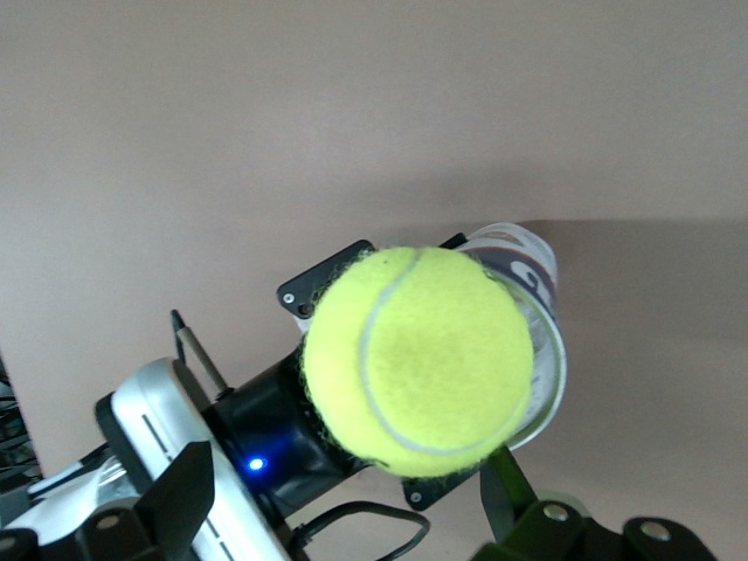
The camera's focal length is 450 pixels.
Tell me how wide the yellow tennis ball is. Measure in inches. Roughly 2.3 inches
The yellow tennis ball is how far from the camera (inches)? Roughly 4.3 inches
